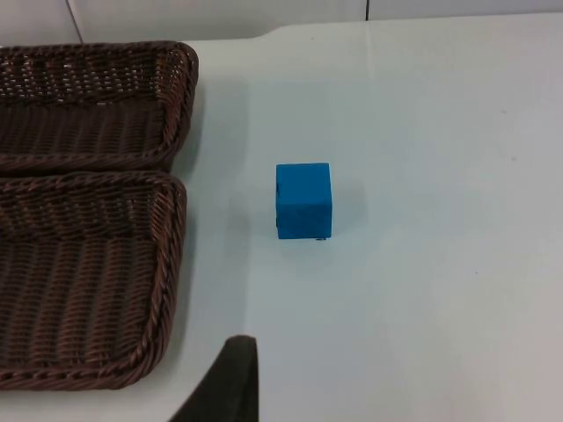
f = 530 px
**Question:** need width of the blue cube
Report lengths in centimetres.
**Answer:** 4.6

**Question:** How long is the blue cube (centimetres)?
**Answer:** 6.7

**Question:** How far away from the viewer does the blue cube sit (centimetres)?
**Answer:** 45.5

